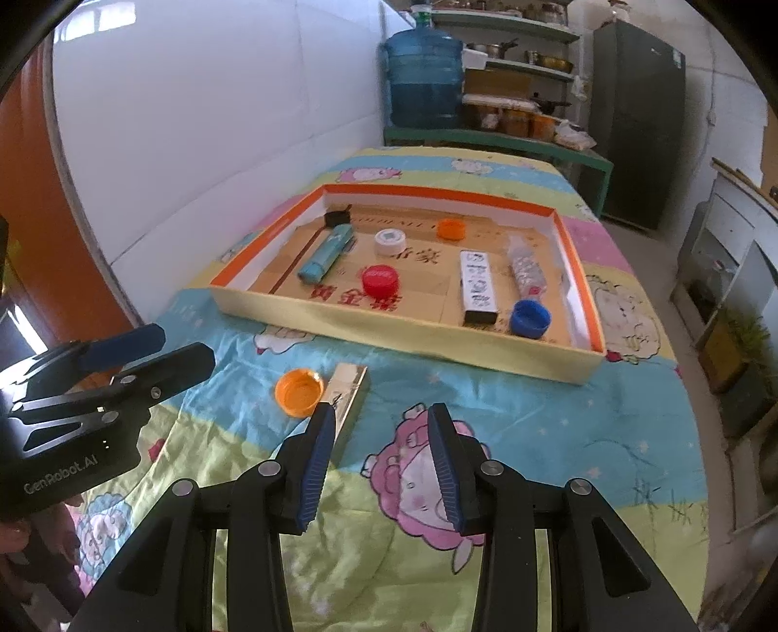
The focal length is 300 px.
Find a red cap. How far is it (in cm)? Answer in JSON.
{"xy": [379, 279], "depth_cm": 23.6}
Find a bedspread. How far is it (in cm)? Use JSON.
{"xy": [379, 560], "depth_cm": 11.4}
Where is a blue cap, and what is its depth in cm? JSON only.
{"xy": [530, 319], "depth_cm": 20.7}
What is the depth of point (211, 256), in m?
0.323
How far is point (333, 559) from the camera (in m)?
0.114
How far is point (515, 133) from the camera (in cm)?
79.7
